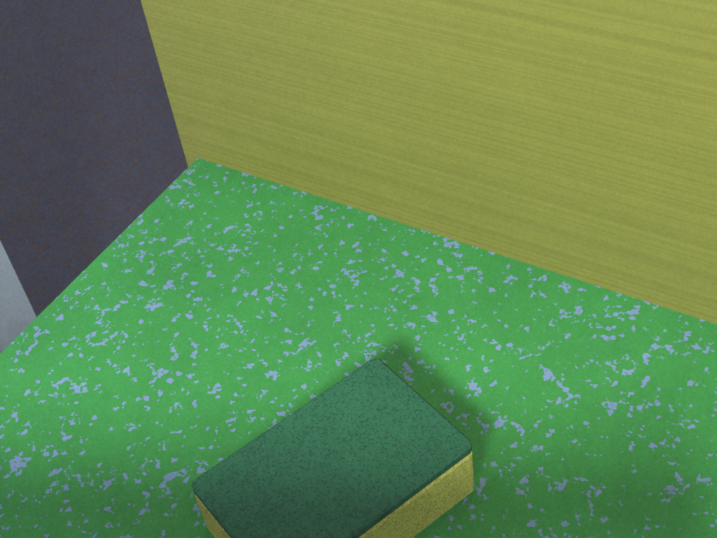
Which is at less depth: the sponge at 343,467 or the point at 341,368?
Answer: sponge at 343,467
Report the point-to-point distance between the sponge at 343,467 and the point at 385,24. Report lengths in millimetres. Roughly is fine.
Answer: 234
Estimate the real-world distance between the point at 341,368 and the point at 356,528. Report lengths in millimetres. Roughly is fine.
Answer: 133
